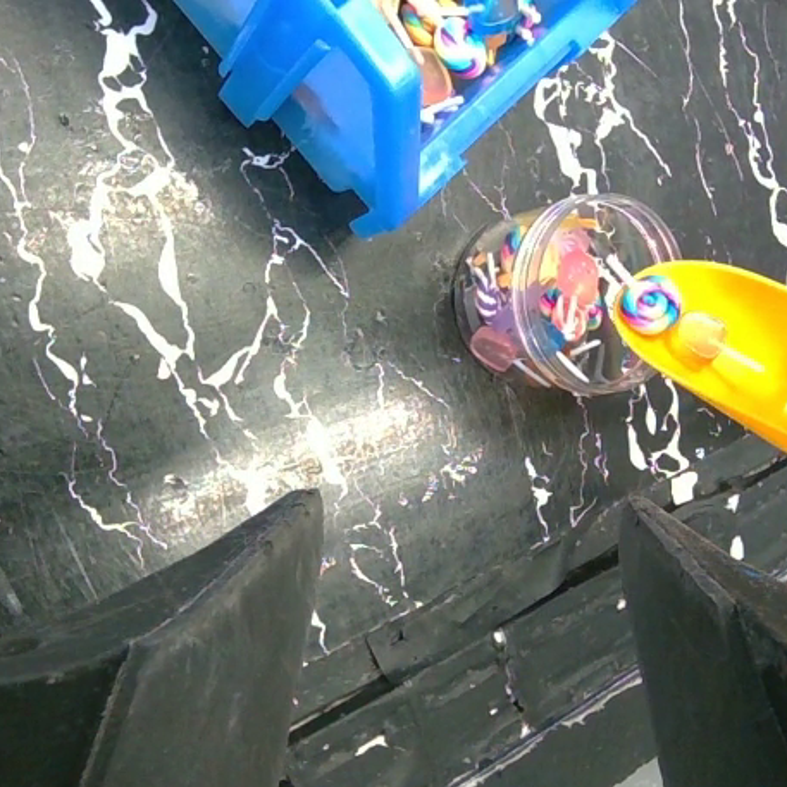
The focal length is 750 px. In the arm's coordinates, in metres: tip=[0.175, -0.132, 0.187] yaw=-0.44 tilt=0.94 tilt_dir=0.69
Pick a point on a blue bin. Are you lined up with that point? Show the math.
Blue bin: pixel (317, 69)
Going straight down, the gripper lands at: (252, 441)
Error right in the picture: about 0.000 m
Error up in the picture: about 0.117 m
Picture right, in the arm's axes = (cos(yaw), sin(yaw)) = (cos(-0.44), sin(-0.44)) = (0.905, -0.426)
Picture up, in the arm's axes = (-sin(yaw), cos(yaw)) = (0.426, 0.905)
Move = error right * picture right + error up * picture up = 0.000 * (0.905, -0.426) + 0.117 * (0.426, 0.905) = (0.050, 0.106) m
Goal = tip + move = (0.175, -0.132) + (0.050, 0.106) = (0.225, -0.026) m
Distance to move = sqrt(0.050^2 + 0.106^2) = 0.117 m
Lined up (within 0.02 m)? 0.117 >= 0.02, so no
